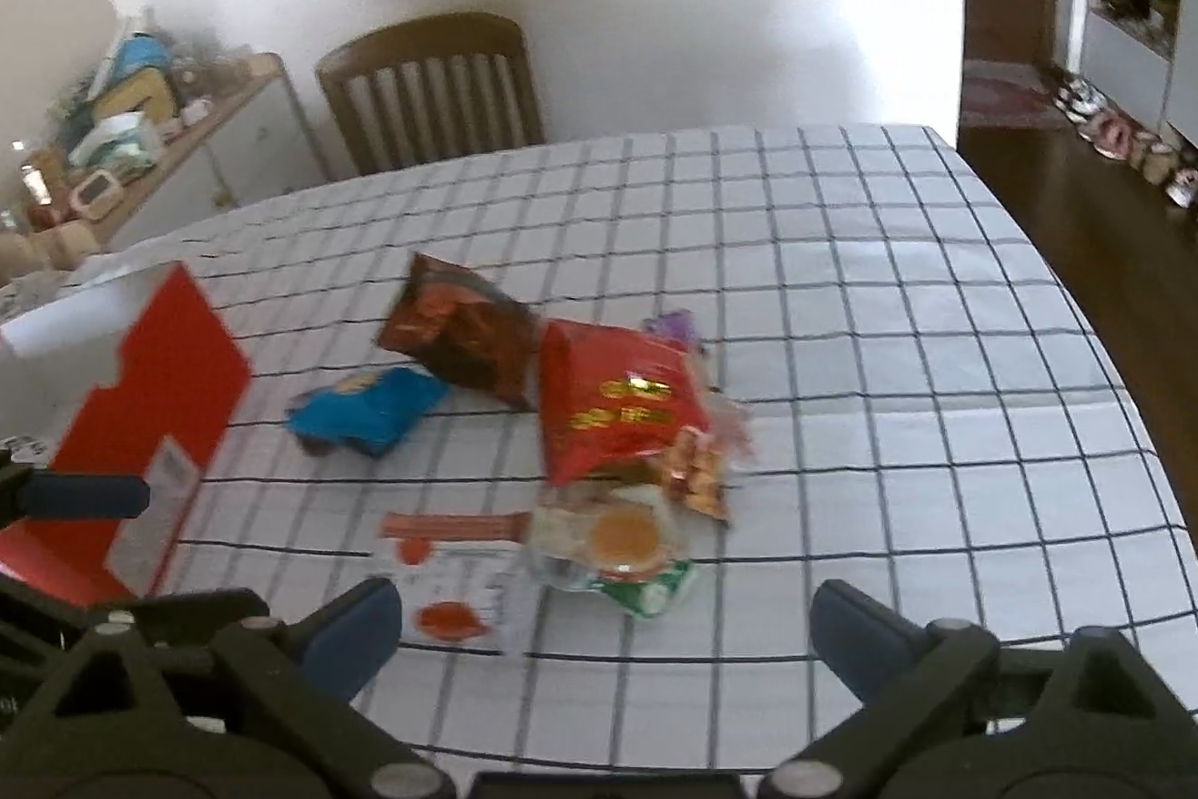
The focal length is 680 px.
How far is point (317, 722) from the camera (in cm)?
6.3
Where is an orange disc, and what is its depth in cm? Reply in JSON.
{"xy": [618, 546], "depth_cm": 26.3}
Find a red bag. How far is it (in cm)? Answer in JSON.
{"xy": [614, 404], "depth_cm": 27.3}
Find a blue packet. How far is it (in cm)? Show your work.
Location: (370, 412)
Opposite edges: (355, 375), (384, 454)
Apparent size = sqrt((384 - 355)^2 + (454 - 375)^2) = 84 px
Physical size ≈ 4.3 cm
Depth = focal length * physical size / apparent size = 680 * 4.3 / 84 = 34.8 cm
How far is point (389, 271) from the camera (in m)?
0.483
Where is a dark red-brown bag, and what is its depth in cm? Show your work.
Location: (461, 326)
Opposite edges: (450, 382), (493, 285)
Apparent size = sqrt((493 - 450)^2 + (382 - 285)^2) = 106 px
Physical size ≈ 5.7 cm
Depth = focal length * physical size / apparent size = 680 * 5.7 / 106 = 36.6 cm
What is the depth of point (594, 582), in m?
0.259
